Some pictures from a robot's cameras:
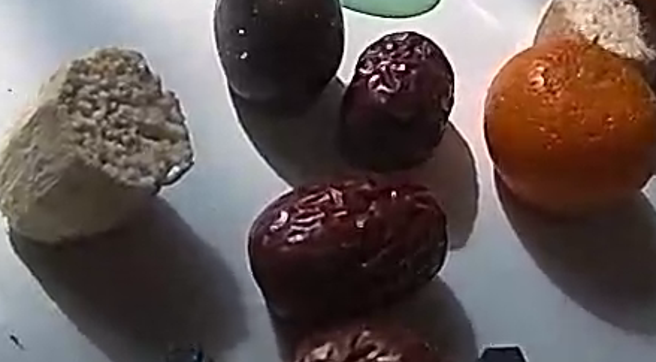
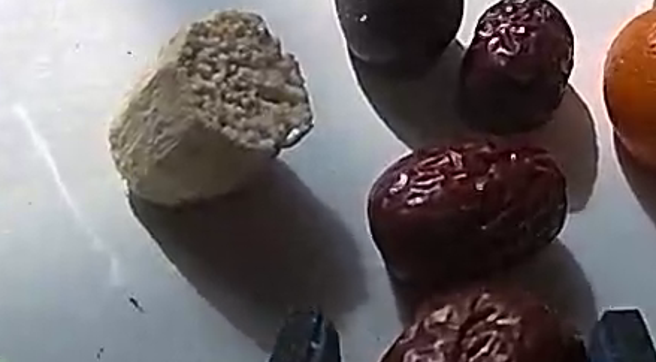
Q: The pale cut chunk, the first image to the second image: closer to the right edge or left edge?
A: Right edge
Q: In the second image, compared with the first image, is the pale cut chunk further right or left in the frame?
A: Right
